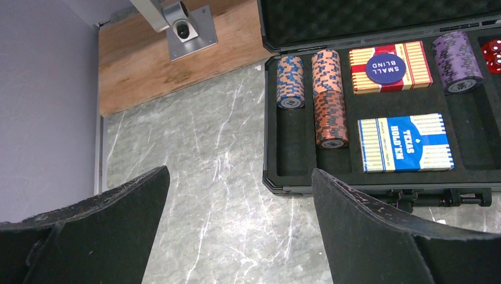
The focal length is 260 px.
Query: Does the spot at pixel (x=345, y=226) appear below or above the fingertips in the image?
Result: In the image, the spot at pixel (x=345, y=226) is below the fingertips.
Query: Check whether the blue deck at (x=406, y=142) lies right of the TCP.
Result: yep
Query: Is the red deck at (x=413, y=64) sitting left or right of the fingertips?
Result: Hmm, right.
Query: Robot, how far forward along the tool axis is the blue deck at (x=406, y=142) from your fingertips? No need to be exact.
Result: 0.11 m.
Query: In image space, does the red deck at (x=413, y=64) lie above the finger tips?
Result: Yep.
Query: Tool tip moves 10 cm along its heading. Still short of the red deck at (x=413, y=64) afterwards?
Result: yep
